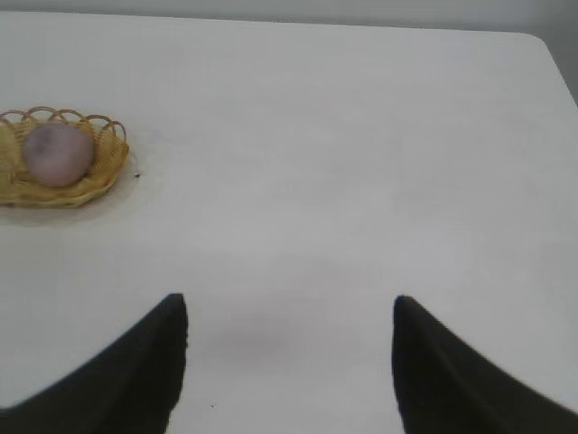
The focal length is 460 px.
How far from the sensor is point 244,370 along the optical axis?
316mm

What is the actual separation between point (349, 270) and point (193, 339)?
129mm

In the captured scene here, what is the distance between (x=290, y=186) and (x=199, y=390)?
0.191 meters

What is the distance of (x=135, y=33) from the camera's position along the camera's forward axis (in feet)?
1.959

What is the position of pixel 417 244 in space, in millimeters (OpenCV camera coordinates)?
(104, 31, 382)

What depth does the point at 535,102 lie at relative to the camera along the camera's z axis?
1.647ft

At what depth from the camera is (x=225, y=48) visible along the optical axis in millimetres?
576

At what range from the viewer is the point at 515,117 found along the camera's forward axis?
0.485 metres

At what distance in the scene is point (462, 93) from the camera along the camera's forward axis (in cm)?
51.3

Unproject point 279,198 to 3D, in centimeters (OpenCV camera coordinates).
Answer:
(-1.1, -0.8, 41.5)

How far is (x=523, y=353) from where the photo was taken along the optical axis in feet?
1.061

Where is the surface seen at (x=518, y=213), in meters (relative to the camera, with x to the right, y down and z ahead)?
(0.196, 0.006, 0.403)

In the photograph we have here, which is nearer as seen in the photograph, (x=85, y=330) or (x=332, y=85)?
(x=85, y=330)

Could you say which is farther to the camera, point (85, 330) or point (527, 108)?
point (527, 108)

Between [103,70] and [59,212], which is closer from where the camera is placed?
[59,212]

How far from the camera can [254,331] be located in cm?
33.4

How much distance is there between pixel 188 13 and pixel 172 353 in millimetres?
624

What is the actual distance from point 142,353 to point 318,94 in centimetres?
45.5

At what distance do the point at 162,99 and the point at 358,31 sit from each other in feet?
0.878

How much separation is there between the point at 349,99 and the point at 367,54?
9.2 centimetres

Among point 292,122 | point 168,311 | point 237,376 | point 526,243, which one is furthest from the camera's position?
point 292,122

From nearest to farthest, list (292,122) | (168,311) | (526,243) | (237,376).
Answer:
1. (168,311)
2. (237,376)
3. (526,243)
4. (292,122)

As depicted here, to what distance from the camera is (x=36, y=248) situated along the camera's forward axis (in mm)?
382
